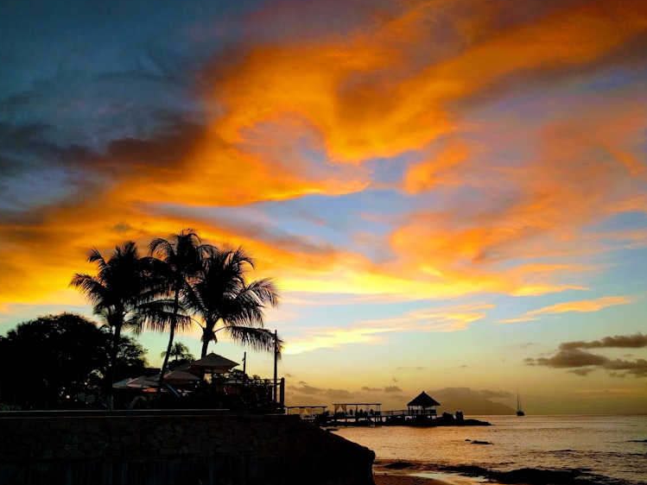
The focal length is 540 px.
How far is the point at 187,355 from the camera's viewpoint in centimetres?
7251

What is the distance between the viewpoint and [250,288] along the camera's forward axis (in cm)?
2989

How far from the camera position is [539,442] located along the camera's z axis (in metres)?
71.8

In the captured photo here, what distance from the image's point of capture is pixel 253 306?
96.9ft

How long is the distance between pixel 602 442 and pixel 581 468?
3591 centimetres

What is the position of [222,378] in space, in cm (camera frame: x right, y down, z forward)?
(-459, 623, 2408)

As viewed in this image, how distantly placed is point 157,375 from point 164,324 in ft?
11.1

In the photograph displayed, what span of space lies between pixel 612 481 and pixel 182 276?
28.3 metres

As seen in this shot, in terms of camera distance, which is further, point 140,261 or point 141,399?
point 140,261

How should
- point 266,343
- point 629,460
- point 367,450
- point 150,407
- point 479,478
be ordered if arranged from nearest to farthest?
point 367,450, point 150,407, point 266,343, point 479,478, point 629,460

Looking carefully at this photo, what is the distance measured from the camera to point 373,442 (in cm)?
7108

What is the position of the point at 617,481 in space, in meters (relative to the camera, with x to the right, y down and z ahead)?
(17.96, 14.69, 31.62)

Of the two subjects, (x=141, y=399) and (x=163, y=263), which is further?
(x=163, y=263)

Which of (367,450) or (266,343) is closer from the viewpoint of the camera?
(367,450)

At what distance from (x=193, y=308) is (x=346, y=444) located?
61.2 feet

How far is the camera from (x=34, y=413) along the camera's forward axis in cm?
1329

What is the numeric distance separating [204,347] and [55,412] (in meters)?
13.2

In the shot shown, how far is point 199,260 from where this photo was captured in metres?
30.6

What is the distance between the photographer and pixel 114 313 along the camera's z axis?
3420 cm

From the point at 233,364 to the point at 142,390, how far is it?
1341cm

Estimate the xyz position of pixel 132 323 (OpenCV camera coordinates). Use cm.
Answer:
(-1142, 492, 3208)

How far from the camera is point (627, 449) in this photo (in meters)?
56.7

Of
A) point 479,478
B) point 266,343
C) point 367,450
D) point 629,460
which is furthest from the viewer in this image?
point 629,460
